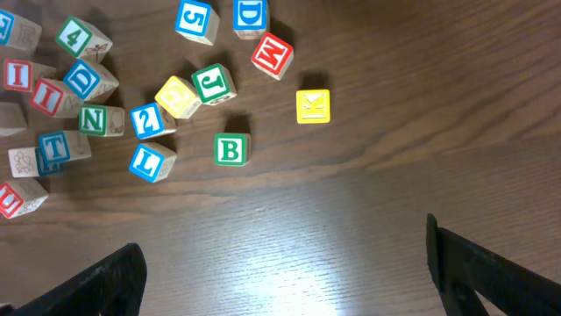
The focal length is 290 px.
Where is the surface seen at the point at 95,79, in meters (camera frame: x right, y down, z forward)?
(-0.179, -0.076, 0.278)

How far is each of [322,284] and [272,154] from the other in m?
0.154

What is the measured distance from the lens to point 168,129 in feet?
0.942

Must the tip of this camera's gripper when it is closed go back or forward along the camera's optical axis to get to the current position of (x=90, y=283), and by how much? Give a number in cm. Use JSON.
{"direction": "back", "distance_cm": 2.4}

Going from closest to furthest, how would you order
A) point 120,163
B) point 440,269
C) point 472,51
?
point 440,269 → point 472,51 → point 120,163

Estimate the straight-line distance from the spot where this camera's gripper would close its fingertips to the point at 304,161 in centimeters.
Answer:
21.0

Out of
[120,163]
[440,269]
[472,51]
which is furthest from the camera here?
[120,163]

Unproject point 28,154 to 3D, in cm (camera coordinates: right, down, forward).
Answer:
(-25.9, -0.3, 29.2)

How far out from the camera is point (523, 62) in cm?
27.3

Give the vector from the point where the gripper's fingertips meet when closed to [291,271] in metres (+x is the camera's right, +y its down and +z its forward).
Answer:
(0.015, 0.093, 0.220)

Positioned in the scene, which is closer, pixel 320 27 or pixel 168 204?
pixel 320 27

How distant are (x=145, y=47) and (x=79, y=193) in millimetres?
183

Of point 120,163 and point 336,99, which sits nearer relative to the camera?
point 336,99

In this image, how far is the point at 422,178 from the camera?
29.3 cm

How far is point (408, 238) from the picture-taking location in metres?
0.300

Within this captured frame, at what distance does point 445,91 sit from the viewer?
11.10 inches

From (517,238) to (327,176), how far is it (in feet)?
0.675

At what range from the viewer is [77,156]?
298mm

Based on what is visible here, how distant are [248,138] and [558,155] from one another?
309mm

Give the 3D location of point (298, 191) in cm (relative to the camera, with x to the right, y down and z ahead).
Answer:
(2.2, 3.8, 30.5)

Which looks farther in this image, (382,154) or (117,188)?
(117,188)

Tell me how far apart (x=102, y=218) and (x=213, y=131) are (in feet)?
0.548

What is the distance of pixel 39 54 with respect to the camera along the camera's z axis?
312 millimetres

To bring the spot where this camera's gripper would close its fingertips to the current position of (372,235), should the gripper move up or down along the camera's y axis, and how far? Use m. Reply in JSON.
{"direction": "down", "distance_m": 0.050}

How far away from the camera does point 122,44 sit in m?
0.303

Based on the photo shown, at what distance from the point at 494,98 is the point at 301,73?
0.635 feet

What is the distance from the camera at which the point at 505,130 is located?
0.922ft
